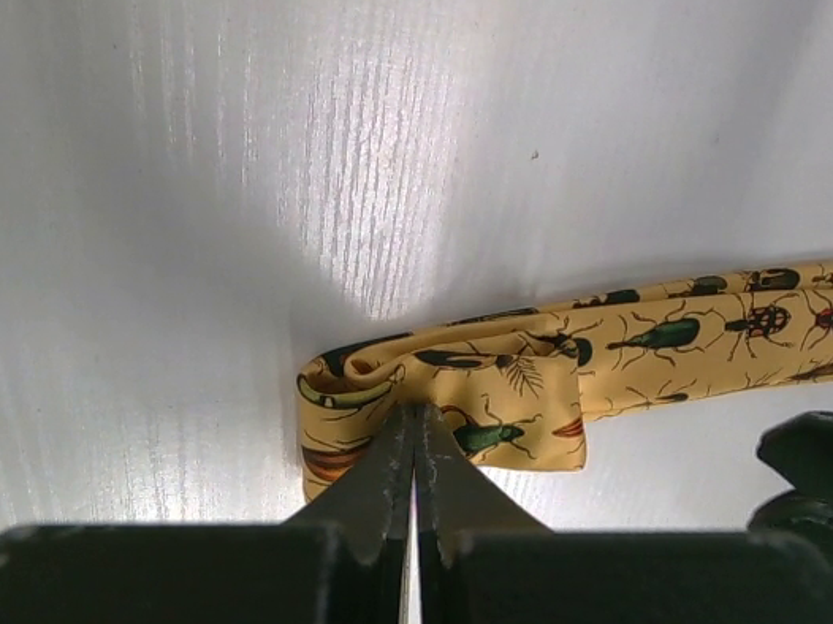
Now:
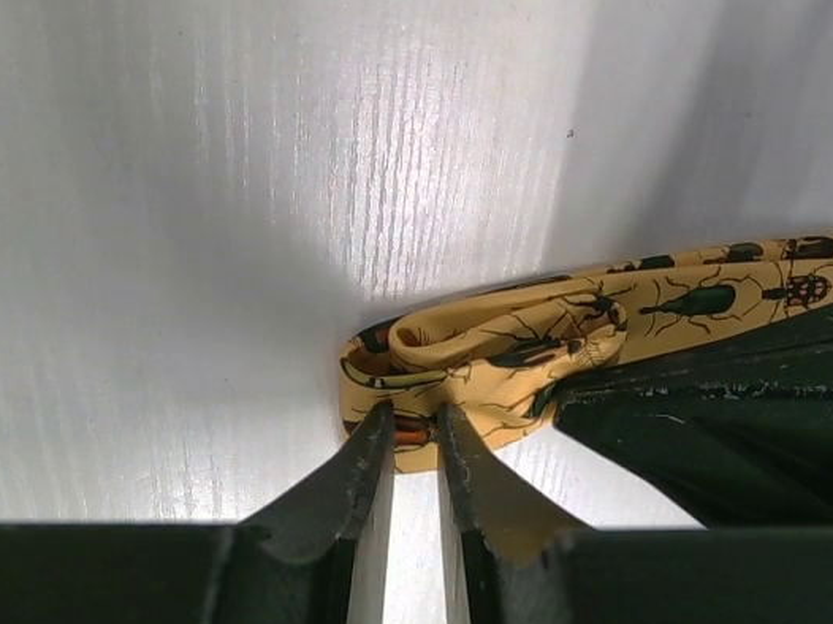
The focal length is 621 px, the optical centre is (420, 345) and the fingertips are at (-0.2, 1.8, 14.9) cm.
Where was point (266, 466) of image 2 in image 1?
[232, 477]
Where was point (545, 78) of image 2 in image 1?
[509, 98]
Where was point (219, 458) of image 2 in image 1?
[186, 467]
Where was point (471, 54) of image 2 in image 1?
[431, 72]
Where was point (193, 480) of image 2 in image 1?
[159, 489]
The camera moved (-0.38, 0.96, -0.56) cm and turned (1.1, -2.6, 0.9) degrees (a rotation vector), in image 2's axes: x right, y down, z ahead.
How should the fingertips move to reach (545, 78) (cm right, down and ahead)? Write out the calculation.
In image 1: (509, 98)
Lens distortion: small
Corrected for the turn = (509, 98) rotated by (-1.1, 2.6, -0.9) degrees = (533, 108)
Disparity in y = 108 − 78 = 30 px
Pixels from centre = 108 − 345 = -237 px
Depth = (focal length × move down − pixels from centre × move ahead) / disparity = (621 × 0.96 − (-237) × (-0.56)) / 30 = (596.16 − 132.72) / 30 = 463.44 / 30 = 15.4 cm
Right of the camera = (x − centre x) × depth / focal length = (545 − 420) × 15.4 / 621 = 3.1 cm
Down from the camera = (y − centre y) × depth / focal length = (78 − 345) × 15.4 / 621 = -6.6 cm
From the fingertips = (right, down, depth) − fingertips = (3.1, -6.6, 15.4) − (-0.2, 1.8, 14.9) = (3.3, -8.4, 0.5) cm
Between the fingers? no
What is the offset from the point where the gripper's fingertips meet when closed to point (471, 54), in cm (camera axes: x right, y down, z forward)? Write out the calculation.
In image 1: (431, 72)
Lens distortion: small
Corrected for the turn = (431, 72) rotated by (-1.1, 2.6, -0.9) degrees = (455, 85)
Disparity in y = 85 − 54 = 31 px
Pixels from centre = 85 − 345 = -260 px
Depth = (focal length × move down − pixels from centre × move ahead) / disparity = (621 × 0.96 − (-260) × (-0.56)) / 31 = (596.16 − 145.6) / 31 = 450.56 / 31 = 14.5 cm
Right of the camera = (x − centre x) × depth / focal length = (471 − 420) × 14.5 / 621 = 1.2 cm
Down from the camera = (y − centre y) × depth / focal length = (54 − 345) × 14.5 / 621 = -6.8 cm
From the fingertips = (right, down, depth) − fingertips = (1.2, -6.8, 14.5) − (-0.2, 1.8, 14.9) = (1.4, -8.6, -0.4) cm
Between the fingers? no
